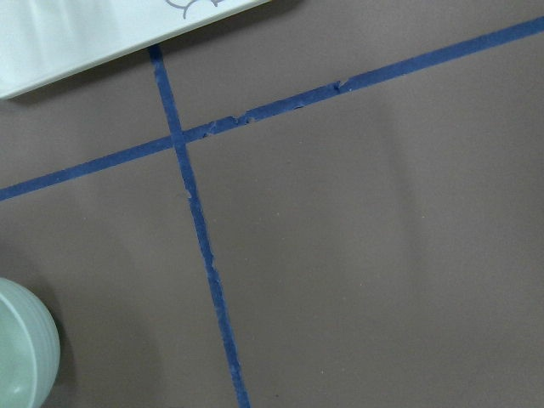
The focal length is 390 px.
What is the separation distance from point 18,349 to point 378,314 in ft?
0.989

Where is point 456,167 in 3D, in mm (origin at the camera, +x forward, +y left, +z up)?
(275, -128, 25)

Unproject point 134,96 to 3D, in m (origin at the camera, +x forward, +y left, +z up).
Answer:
(0.320, 0.113, 0.087)

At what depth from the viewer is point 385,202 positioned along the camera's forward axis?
285mm

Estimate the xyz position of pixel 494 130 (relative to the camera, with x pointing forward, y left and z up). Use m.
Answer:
(0.270, -0.152, 0.050)

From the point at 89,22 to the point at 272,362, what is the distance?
312 millimetres

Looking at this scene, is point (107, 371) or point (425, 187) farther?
point (107, 371)

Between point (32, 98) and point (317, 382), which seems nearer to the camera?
point (317, 382)

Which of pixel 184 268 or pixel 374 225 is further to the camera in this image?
pixel 184 268

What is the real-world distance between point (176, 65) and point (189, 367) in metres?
0.243

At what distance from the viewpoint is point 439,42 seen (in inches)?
10.82

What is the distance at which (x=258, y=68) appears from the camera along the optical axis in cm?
30.0

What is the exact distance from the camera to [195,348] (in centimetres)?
31.6

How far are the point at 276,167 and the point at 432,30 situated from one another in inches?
5.74

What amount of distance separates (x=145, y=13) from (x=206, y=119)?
0.099 metres

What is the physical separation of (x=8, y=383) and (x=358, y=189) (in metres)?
0.337

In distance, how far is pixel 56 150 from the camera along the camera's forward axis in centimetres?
33.5

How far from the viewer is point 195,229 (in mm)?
313

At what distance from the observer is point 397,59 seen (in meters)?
0.281

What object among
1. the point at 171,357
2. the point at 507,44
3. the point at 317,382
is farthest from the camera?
the point at 171,357

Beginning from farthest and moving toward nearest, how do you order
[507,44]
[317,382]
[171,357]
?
[171,357], [317,382], [507,44]

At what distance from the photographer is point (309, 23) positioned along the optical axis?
29.2cm

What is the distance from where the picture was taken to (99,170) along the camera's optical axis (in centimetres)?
32.8
